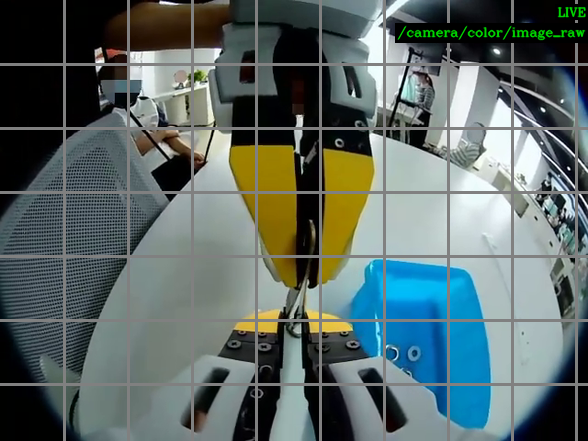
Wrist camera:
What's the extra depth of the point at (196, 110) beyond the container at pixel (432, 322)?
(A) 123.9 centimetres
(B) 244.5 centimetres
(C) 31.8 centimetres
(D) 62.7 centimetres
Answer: B
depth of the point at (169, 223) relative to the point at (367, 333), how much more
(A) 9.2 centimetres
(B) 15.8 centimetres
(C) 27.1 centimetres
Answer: A
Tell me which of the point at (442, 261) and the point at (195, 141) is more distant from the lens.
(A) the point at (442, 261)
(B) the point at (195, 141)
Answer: B
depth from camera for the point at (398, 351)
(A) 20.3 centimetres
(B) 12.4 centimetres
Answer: B
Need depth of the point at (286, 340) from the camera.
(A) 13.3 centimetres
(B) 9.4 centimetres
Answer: A
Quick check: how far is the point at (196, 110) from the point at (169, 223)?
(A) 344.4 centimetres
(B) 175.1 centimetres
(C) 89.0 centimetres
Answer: A
